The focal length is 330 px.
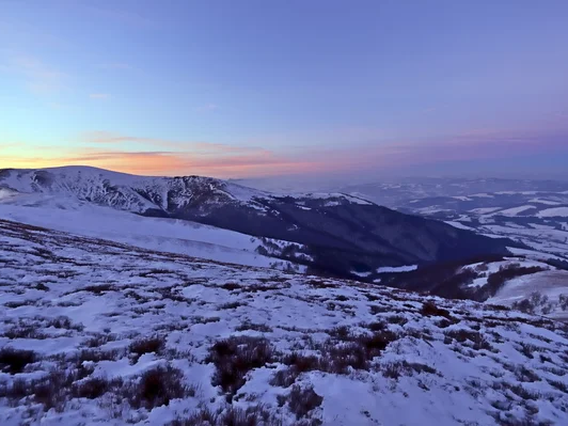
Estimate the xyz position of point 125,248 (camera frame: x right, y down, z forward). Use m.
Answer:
(-26.40, 5.95, 56.01)

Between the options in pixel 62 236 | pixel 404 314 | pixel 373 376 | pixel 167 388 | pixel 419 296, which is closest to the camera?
pixel 167 388

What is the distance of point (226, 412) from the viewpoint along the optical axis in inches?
260

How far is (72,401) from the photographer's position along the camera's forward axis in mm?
6540

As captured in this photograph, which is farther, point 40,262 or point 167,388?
point 40,262

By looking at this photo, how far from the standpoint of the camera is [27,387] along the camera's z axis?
7.10 m

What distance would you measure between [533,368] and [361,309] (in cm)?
870

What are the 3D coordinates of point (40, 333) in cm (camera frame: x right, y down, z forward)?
(-759, 377, 1054)

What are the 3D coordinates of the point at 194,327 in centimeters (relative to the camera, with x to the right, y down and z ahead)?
(-333, 431, 1252)

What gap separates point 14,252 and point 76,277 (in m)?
11.0

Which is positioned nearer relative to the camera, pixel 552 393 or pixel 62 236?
pixel 552 393

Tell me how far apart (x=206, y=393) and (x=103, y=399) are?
2.06 meters

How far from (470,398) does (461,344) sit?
5.80 meters

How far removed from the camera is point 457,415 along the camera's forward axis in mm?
7634

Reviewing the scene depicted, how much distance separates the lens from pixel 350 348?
445 inches

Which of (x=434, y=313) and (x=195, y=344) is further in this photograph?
(x=434, y=313)

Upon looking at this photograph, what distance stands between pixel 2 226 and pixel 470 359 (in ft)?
210

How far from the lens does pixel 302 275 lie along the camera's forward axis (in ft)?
138

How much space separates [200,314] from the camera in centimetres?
1453

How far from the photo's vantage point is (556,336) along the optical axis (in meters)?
17.4

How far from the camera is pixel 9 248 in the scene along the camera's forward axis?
2922cm

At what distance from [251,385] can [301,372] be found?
1.60 metres

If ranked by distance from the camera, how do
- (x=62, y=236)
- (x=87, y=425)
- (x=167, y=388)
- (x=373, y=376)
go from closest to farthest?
(x=87, y=425)
(x=167, y=388)
(x=373, y=376)
(x=62, y=236)
